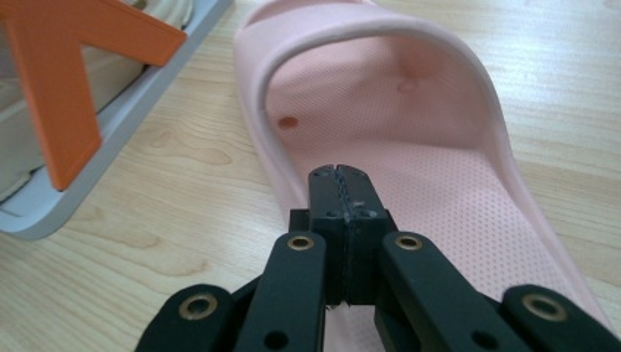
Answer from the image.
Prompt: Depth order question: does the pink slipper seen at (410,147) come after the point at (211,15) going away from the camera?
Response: No

